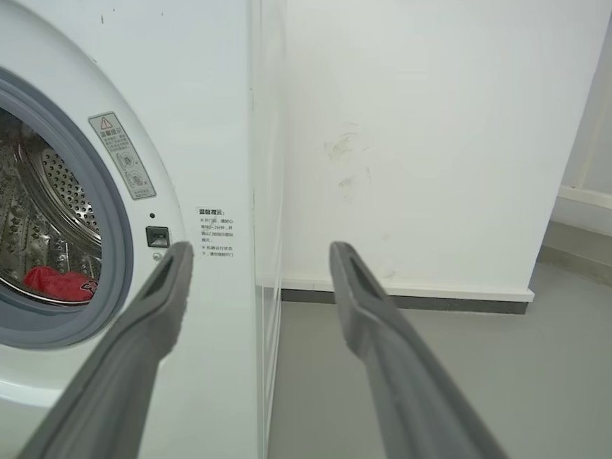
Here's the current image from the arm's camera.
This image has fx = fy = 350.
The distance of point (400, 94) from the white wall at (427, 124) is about 4in.
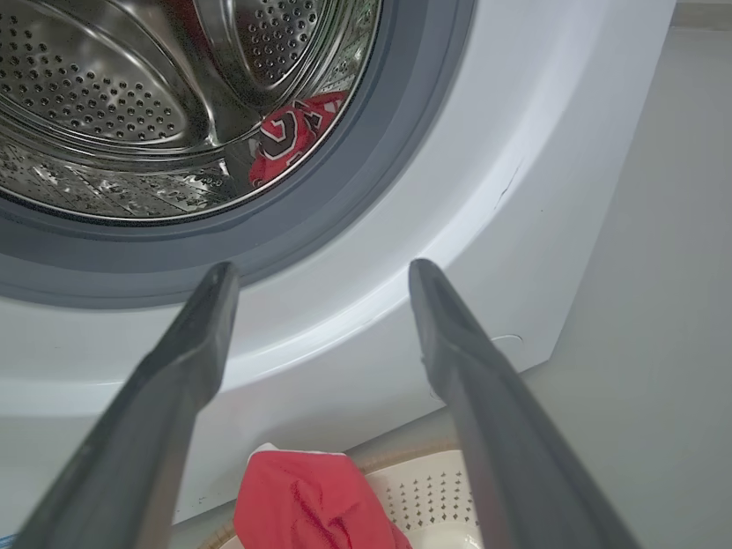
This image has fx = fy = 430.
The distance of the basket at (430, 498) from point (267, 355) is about 8in.
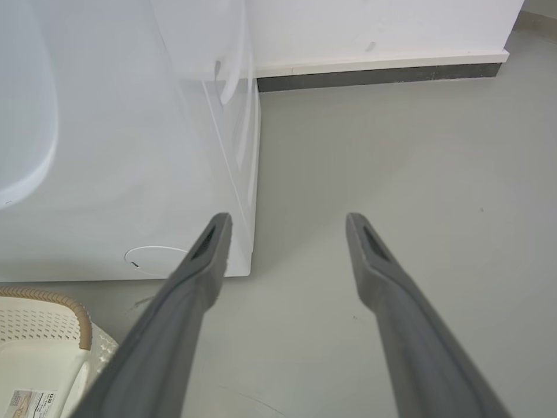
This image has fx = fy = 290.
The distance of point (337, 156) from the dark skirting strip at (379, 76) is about 13in.
